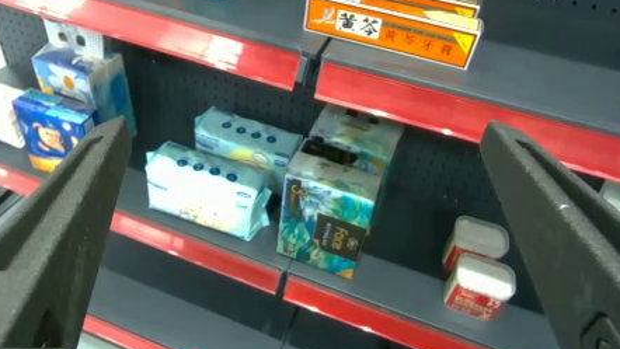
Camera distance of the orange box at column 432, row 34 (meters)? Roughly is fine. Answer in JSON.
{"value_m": 0.48}
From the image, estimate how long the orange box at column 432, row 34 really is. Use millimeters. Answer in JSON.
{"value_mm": 182}
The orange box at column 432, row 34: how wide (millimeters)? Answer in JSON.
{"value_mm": 53}
